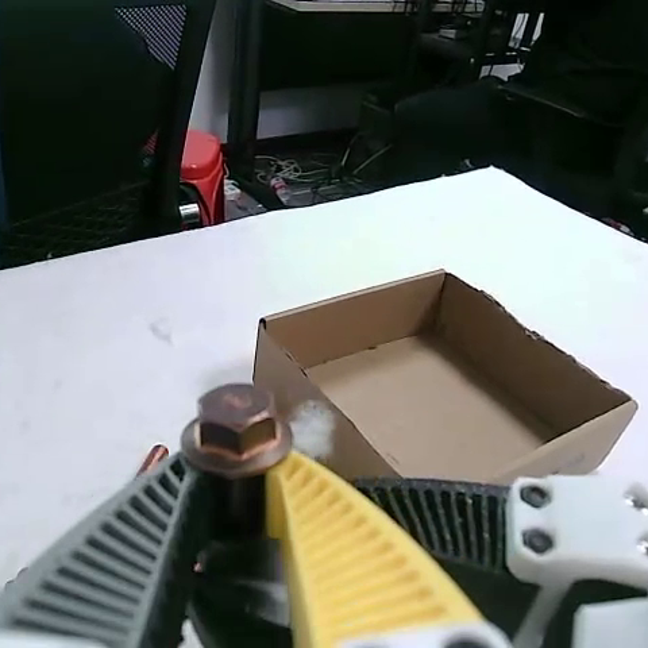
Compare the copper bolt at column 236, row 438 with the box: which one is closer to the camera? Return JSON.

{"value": "copper bolt"}

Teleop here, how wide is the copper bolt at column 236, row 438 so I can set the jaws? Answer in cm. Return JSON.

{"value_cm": 1.8}

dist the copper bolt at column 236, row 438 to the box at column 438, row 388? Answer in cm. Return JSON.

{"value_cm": 28.2}

